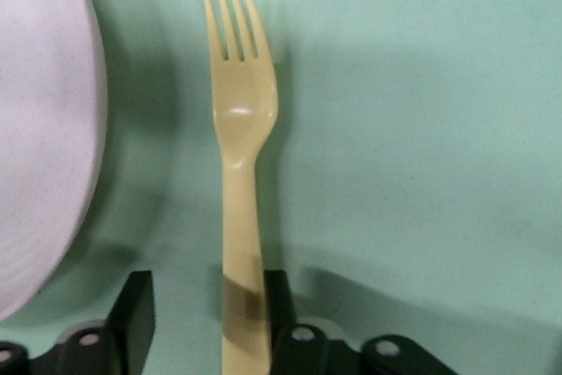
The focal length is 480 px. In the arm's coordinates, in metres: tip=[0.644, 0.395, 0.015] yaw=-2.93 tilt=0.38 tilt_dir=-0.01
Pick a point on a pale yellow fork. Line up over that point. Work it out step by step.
Pale yellow fork: pixel (243, 71)
Spot straight below the gripper: (221, 285)
Gap right in the picture ≈ 0.013 m
Gap up in the picture ≈ 0.077 m
Picture right, in the arm's axes = (cos(yaw), sin(yaw)) = (cos(-2.93), sin(-2.93)) = (-0.978, -0.210)
Picture up, in the arm's axes = (-sin(yaw), cos(yaw)) = (0.210, -0.978)
Move = gap right × picture right + gap up × picture up = 0.013 × (-0.978, -0.210) + 0.077 × (0.210, -0.978) = (0.003, -0.078) m
New position = tip + move = (0.644, 0.395) + (0.003, -0.078) = (0.647, 0.317) m
Length of the move = √(0.003² + (-0.078)²) = 0.078 m
Lined up before moving (within 0.02 m)? 0.078 ≥ 0.02, so no
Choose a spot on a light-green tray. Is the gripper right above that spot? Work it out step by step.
Light-green tray: pixel (447, 167)
Spot straight below the gripper: (221, 285)
Gap right in the picture ≈ 0.076 m
Gap up in the picture ≈ 0.046 m
Picture right, in the arm's axes = (cos(yaw), sin(yaw)) = (cos(-2.93), sin(-2.93)) = (-0.978, -0.210)
Picture up, in the arm's axes = (-sin(yaw), cos(yaw)) = (0.210, -0.978)
Move = gap right × picture right + gap up × picture up = 0.076 × (-0.978, -0.210) + 0.046 × (0.210, -0.978) = (-0.065, -0.061) m
New position = tip + move = (0.644, 0.395) + (-0.065, -0.061) = (0.579, 0.334) m
Length of the move = √((-0.065)² + (-0.061)²) = 0.089 m
Lined up (within 0.02 m)? 0.089 ≥ 0.02, so no
